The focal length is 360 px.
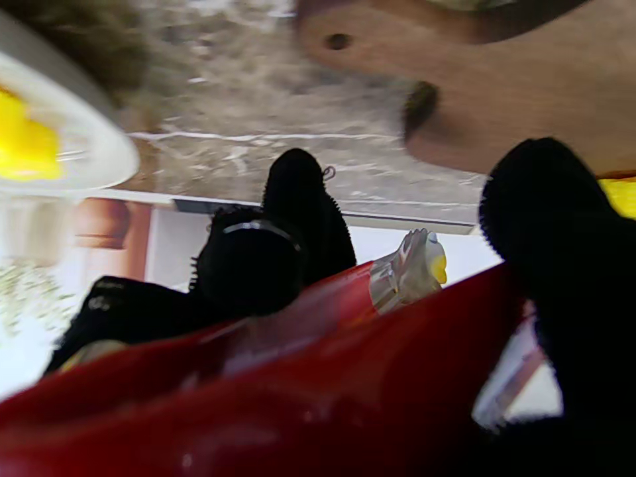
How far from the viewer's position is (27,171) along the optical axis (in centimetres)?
22.9

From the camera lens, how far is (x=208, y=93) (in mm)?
212

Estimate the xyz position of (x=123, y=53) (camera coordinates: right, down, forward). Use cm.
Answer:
(-9.9, -9.5, 17.6)

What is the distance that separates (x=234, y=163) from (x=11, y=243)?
39.3 cm

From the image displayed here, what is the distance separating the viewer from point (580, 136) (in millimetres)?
238

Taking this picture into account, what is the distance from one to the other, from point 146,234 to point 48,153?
29.3 cm

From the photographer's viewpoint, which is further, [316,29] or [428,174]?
[428,174]

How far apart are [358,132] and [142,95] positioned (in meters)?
0.145

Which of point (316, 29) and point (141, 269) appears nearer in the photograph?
point (316, 29)

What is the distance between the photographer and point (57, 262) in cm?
48.6

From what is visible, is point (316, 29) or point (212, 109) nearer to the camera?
point (316, 29)

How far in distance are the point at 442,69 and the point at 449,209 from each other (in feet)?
1.115

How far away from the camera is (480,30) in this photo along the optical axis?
0.491 feet

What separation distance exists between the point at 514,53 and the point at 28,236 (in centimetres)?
59.7

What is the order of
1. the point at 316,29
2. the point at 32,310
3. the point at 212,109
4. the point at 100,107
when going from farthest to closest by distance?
the point at 32,310 > the point at 212,109 > the point at 100,107 > the point at 316,29

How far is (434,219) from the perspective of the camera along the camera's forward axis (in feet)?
1.794

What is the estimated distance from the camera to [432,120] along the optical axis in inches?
8.30

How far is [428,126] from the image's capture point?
0.218 m

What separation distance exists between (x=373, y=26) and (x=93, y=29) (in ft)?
0.424

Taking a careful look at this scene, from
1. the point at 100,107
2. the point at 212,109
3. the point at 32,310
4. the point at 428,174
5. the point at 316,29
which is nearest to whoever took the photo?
the point at 316,29

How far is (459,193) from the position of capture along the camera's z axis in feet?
1.320

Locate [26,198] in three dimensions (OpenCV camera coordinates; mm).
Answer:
(-423, -58, 489)

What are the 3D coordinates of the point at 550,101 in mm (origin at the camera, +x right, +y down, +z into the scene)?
(118, -70, 194)
